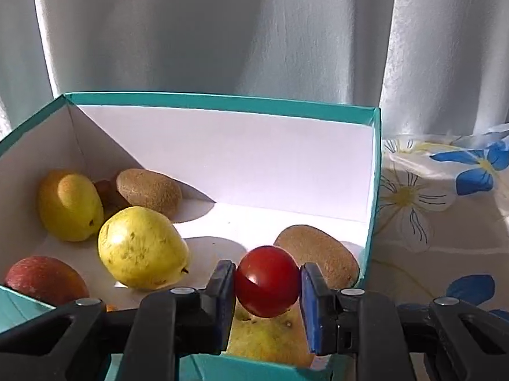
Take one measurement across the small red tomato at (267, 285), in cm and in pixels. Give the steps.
Physical size ≈ 2.4 cm
Edge pixels: (267, 245), (267, 318)
Size in the image = 318 - 245 = 73 px
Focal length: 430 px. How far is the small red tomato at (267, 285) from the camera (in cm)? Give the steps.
Distance = focal length * physical size / size in the image = 430 * 2.4 / 73 = 14.1 cm
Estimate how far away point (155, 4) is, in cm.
37.5
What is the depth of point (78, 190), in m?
0.344
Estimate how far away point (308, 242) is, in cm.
29.6
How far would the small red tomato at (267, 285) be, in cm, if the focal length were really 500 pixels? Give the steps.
Distance = focal length * physical size / size in the image = 500 * 2.4 / 73 = 16.4 cm
